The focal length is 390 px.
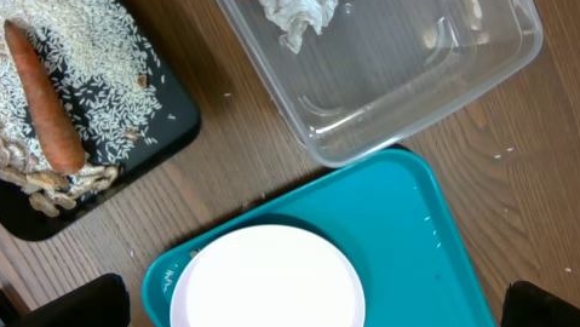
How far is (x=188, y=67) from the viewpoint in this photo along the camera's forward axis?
351 mm

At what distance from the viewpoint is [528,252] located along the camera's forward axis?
0.411 m

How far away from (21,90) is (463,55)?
0.388 m

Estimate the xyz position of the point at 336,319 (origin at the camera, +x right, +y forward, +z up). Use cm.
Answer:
(4.7, 39.2, -15.5)

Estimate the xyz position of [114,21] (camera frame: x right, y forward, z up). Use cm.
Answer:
(-14.4, 33.1, 11.7)

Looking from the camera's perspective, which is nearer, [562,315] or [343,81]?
[562,315]

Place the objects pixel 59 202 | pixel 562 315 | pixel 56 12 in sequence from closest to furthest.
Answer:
1. pixel 562 315
2. pixel 56 12
3. pixel 59 202

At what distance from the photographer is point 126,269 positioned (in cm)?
38.3

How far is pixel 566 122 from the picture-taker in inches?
15.11

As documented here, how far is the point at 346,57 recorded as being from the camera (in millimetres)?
356

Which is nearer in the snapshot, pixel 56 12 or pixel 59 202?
pixel 56 12

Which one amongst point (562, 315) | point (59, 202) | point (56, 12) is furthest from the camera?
point (59, 202)

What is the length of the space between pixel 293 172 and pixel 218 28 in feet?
0.476

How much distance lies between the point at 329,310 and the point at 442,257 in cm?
13.0

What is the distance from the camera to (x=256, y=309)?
0.388 metres

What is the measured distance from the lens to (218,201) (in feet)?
1.232

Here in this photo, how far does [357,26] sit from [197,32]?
0.141 metres

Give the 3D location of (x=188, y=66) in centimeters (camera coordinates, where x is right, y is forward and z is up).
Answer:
(-8.8, 35.0, 8.6)

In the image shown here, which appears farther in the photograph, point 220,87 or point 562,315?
point 220,87

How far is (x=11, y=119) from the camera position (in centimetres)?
34.0

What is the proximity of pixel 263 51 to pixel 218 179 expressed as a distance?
0.407 ft

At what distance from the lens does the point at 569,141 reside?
38.8 cm

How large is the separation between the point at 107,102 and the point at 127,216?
0.105m
